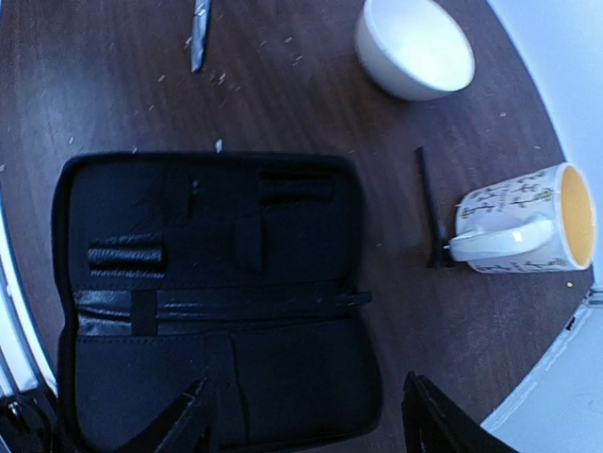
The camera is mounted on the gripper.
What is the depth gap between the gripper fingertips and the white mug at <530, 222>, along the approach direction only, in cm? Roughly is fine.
11 cm
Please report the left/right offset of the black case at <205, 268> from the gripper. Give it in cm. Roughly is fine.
left: 7 cm
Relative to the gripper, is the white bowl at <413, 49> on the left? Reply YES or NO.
NO
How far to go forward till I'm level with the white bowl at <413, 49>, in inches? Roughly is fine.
8 in
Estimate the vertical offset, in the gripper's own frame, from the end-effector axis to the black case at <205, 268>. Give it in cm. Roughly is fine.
down: 2 cm
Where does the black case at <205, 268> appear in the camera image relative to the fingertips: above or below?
above
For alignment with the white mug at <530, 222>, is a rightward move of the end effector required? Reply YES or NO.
YES
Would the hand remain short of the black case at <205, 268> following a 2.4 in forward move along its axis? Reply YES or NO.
YES
